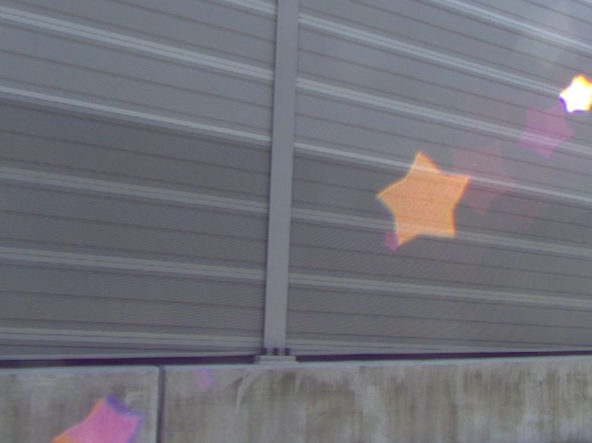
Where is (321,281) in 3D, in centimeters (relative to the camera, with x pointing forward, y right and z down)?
(607, 20, 48)

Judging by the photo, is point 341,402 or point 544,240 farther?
point 544,240

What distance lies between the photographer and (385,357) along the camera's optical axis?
20.0ft

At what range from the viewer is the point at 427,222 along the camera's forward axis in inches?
260

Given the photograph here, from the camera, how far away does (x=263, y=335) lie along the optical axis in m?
5.71

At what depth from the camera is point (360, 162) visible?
6.33 meters

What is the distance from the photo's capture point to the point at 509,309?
7046mm

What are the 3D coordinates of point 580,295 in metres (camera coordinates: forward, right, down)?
(7.55, 2.88, 0.73)

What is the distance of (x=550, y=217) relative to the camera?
741cm

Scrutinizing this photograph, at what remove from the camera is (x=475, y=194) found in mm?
6940

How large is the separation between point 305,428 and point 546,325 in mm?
2950

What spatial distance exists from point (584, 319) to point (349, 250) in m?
2.96

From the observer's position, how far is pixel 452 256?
6.73 meters

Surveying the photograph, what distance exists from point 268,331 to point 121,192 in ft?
4.87

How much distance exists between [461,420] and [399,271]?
138cm

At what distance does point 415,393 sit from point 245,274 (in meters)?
1.74

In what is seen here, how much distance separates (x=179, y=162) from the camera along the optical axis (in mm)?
5480

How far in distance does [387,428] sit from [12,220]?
324 cm

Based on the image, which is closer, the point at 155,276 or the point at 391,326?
the point at 155,276

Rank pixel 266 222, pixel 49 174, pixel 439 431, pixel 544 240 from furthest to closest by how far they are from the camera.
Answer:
pixel 544 240
pixel 439 431
pixel 266 222
pixel 49 174

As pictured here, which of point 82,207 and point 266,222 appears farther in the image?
point 266,222

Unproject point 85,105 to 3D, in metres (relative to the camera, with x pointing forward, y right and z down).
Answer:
(5.19, -1.42, -0.74)

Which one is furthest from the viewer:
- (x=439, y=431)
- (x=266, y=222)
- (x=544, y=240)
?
(x=544, y=240)
